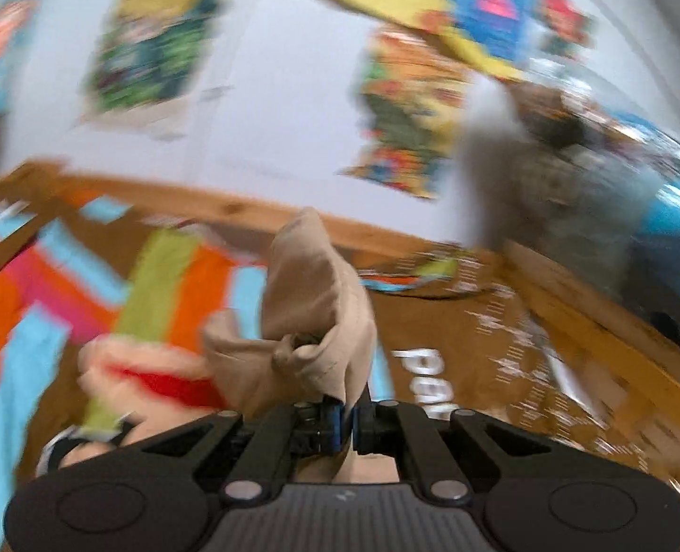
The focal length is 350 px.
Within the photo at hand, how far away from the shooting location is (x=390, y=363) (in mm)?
536

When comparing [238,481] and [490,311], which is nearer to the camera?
[238,481]

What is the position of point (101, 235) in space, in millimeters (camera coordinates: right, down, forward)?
(-342, -65, 418)

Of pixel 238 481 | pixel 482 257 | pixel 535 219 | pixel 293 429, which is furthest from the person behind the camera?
pixel 482 257

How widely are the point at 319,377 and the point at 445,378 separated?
48.0cm

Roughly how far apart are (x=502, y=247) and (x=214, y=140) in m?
0.76

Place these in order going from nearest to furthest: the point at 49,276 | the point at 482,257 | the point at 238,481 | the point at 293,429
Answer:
1. the point at 238,481
2. the point at 293,429
3. the point at 49,276
4. the point at 482,257

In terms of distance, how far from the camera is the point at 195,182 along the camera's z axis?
651 millimetres

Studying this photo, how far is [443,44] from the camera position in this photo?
659 millimetres

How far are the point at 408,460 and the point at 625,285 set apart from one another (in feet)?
2.03

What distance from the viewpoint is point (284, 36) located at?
585 mm

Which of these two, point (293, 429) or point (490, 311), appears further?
point (490, 311)

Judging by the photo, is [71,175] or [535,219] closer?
[71,175]

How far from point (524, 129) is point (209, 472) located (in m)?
0.81

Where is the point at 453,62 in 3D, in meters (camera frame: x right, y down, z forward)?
(0.262, -0.510, 0.683)

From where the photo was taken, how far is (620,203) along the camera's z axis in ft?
1.51

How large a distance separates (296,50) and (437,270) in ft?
1.78

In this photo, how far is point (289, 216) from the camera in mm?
660

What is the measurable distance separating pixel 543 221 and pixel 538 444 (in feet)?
2.40

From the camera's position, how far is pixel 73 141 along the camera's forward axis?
1.737 feet

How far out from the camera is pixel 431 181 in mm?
786

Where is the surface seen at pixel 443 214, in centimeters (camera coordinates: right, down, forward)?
(25.1, -15.3, 82.6)

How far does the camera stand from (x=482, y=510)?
4.8 cm
